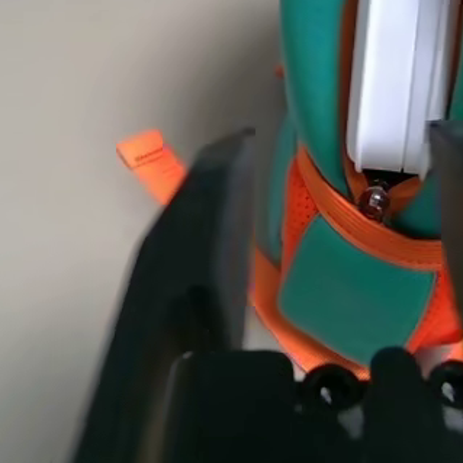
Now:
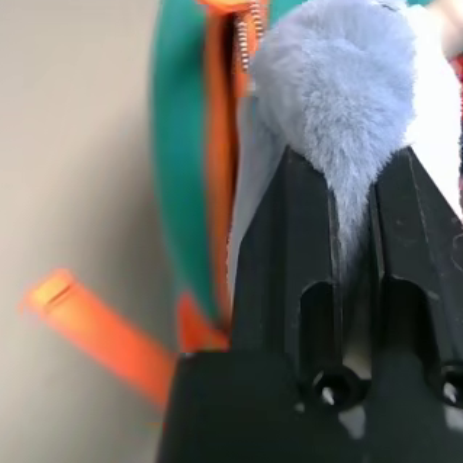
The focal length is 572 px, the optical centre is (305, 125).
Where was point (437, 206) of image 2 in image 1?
on the gripper
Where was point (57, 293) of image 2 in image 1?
[145, 153]
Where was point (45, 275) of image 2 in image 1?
[138, 132]
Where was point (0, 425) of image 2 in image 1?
[68, 265]
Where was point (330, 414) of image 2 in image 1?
on the gripper
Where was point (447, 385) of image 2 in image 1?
on the gripper
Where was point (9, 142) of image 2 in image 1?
out of view
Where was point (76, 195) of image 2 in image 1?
[180, 62]
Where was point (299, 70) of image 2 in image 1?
moved
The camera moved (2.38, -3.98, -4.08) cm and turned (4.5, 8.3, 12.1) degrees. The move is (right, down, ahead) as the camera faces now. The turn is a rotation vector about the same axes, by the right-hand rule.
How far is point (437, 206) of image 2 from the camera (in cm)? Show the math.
In image 1: it moves with the camera, so can't triangulate
Depth by eye: about 9.4 cm
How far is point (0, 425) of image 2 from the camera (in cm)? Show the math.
In image 1: (68, 265)
Lens distortion: too large to triangulate
Depth by eye: about 29.0 cm
